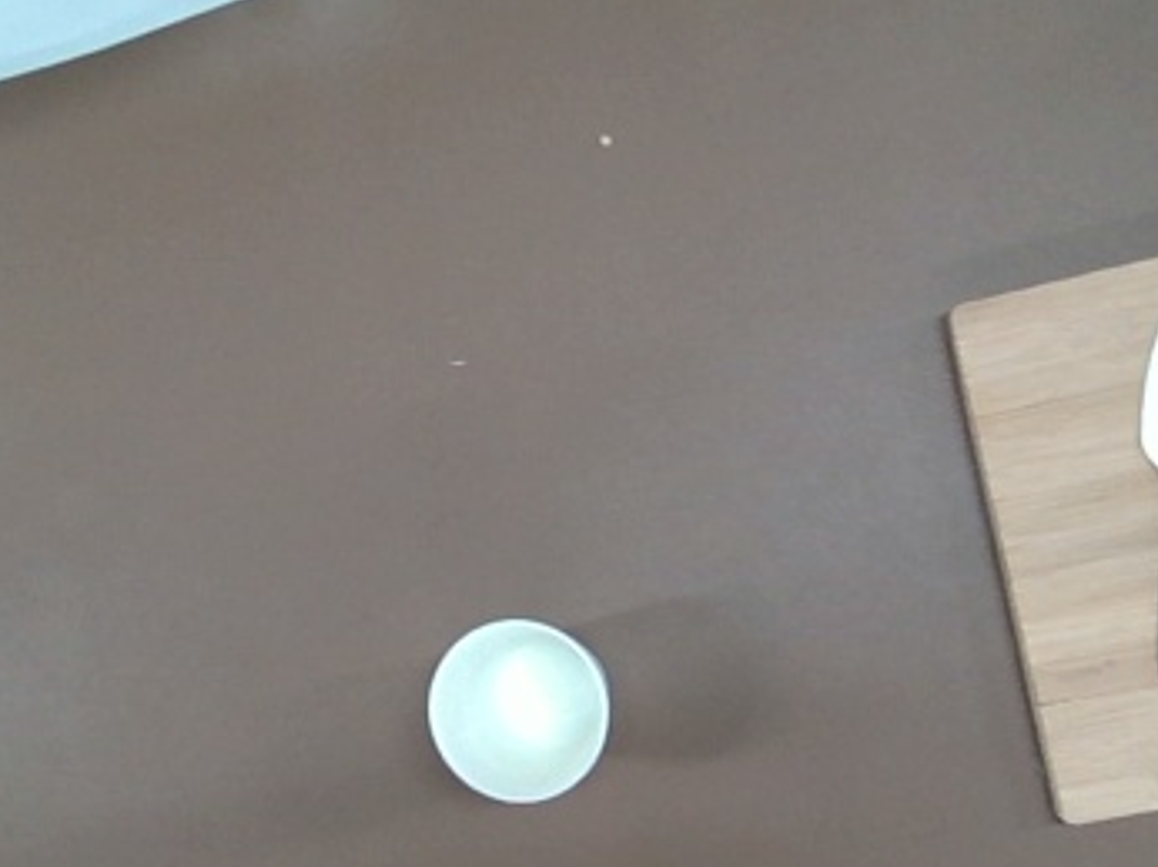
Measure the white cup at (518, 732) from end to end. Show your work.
Actual size ≈ 7.7 cm
Endpoints: (518, 620), (518, 801)
Size in pixels = 801 - 620 = 181 px
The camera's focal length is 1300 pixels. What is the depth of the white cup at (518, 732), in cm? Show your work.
Distance from the camera = focal length × actual size / size in pixels = 1300 × 7.7 / 181 = 55.3 cm
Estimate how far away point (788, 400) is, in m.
0.607
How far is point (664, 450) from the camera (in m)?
0.616
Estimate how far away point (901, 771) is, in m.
0.599
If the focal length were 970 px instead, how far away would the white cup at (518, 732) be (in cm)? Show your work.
Distance from the camera = focal length × actual size / size in pixels = 970 × 7.7 / 181 = 41.3 cm
